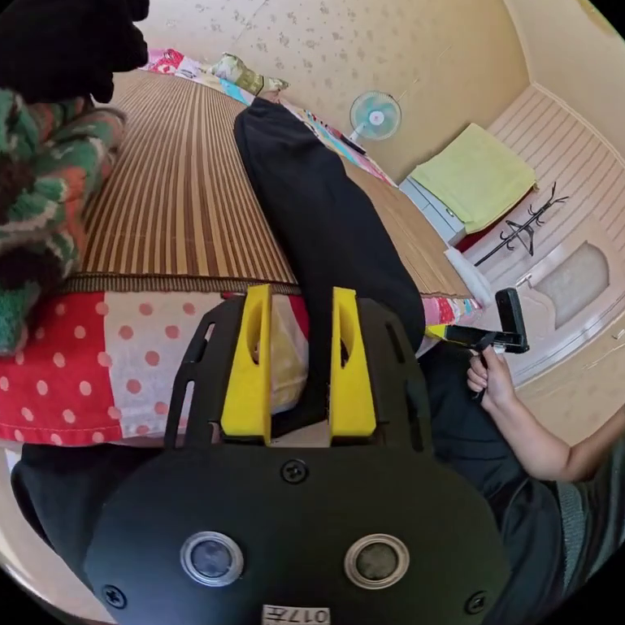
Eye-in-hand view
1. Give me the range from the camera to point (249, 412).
6.8 centimetres
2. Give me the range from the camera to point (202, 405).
6.7 centimetres
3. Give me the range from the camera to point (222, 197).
22.9 centimetres
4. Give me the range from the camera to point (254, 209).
25.6 centimetres
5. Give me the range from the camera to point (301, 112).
107.4 centimetres
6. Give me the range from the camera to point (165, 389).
12.2 centimetres
